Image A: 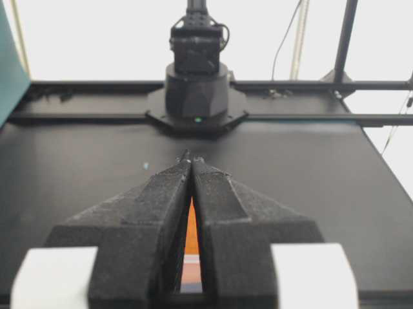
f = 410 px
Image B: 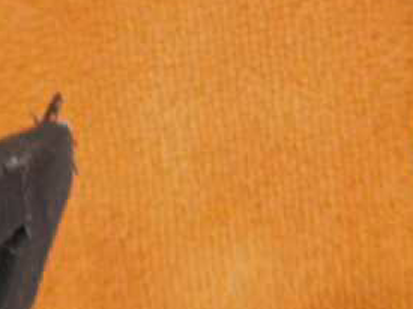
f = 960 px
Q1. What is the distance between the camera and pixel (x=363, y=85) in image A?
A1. That's 89.8 centimetres.

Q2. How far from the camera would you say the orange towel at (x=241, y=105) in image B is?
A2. Depth: 20.1 centimetres.

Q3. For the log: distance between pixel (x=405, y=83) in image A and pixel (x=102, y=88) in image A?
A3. About 66.2 centimetres, straight-line.

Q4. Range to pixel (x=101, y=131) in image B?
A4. Roughly 20.7 centimetres from the viewpoint.

